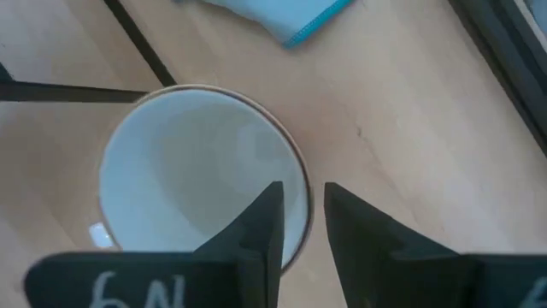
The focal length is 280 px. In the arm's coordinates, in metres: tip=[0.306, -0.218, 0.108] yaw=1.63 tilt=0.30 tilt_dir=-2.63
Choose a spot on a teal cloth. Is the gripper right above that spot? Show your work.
Teal cloth: pixel (291, 18)
Going straight down, the gripper lands at: (306, 165)
Error right in the image ≈ -0.011 m
Error up in the image ≈ 0.105 m
Image right, in the arm's axes = (cos(yaw), sin(yaw)) = (cos(1.63), sin(1.63)) = (-0.059, 0.998)
Image up, in the arm's axes = (-sin(yaw), cos(yaw)) = (-0.998, -0.059)
Move = error right × image right + error up × image up = -0.011 × (-0.059, 0.998) + 0.105 × (-0.998, -0.059) = (-0.104, -0.017) m
Goal = tip + move = (0.306, -0.218) + (-0.104, -0.017) = (0.202, -0.235) m
Distance to move = √((-0.104)² + (-0.017)²) = 0.105 m
Lined up (within 0.02 m)? 0.105 ≥ 0.02, so no
